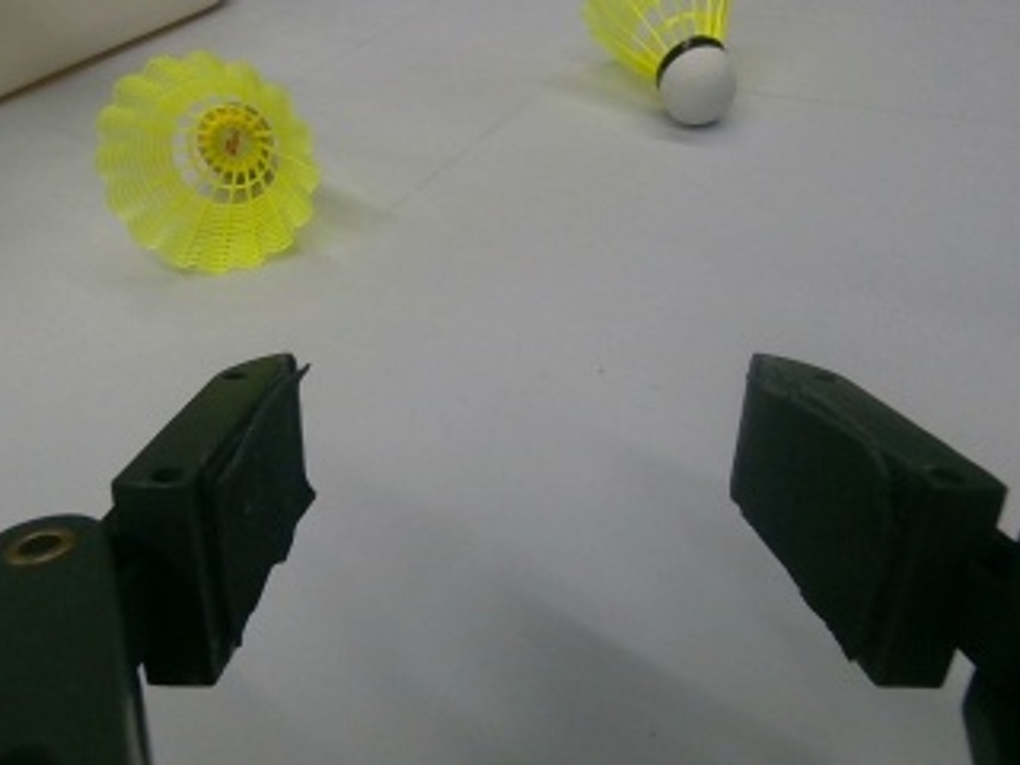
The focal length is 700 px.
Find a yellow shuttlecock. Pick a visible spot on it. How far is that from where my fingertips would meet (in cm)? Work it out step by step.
Where the fingertips would meet: at (519, 422), depth ≈ 11.2 cm
Yellow shuttlecock: at (205, 164), depth ≈ 24.6 cm
Forward = object depth − fingertip depth = 24.6 − 11.2 = 13.4 cm
Right of the fingertips ≈ -10.1 cm
Down from the fingertips ≈ -8.4 cm
Straight-line distance = √(forward² + right² + down²) = √(13.4² + (-10.1)² + (-8.4)²) = 18.8 cm
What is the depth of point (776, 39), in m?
0.313
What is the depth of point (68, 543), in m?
0.067
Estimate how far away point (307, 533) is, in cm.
14.7
